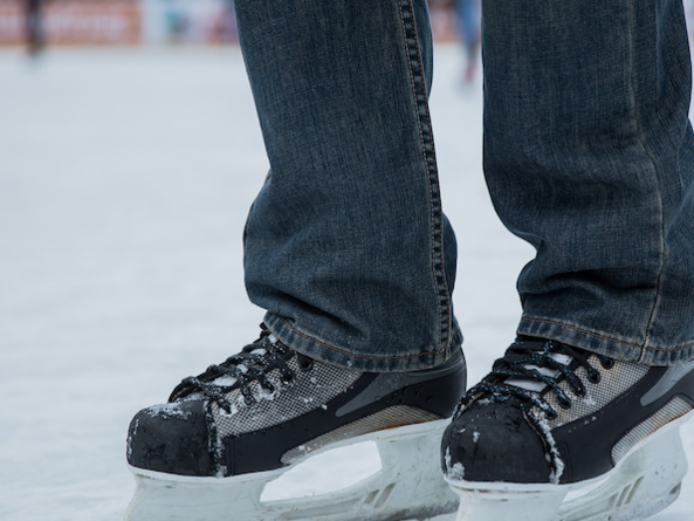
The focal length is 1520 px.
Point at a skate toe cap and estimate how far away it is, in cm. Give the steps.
Position in the image: (494, 447)
Edges: (442, 437), (549, 459)
Span in pixels = √((549 - 442)² + (459 - 437)²) = 109 px
Actual span ≈ 8.5 cm
Depth = focal length × actual span / span in pixels = 1520 × 8.5 / 109 = 118.5 cm
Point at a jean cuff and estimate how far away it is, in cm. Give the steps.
Position in the image: (356, 357)
Edges: (267, 327), (445, 362)
Span in pixels = √((445 - 267)² + (362 - 327)²) = 181 px
Actual span ≈ 15.3 cm
Depth = focal length × actual span / span in pixels = 1520 × 15.3 / 181 = 128.5 cm
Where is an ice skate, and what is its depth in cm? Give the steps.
Position in the image: (279, 434)
Edges: (136, 477), (452, 411)
Span in pixels = √((452 - 136)² + (477 - 411)²) = 323 px
Actual span ≈ 26.9 cm
Depth = focal length × actual span / span in pixels = 1520 × 26.9 / 323 = 126.6 cm
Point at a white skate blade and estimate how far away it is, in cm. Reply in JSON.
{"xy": [260, 520], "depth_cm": 127.9}
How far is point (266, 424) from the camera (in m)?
1.25
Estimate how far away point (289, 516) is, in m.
1.29
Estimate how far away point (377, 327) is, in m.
1.27
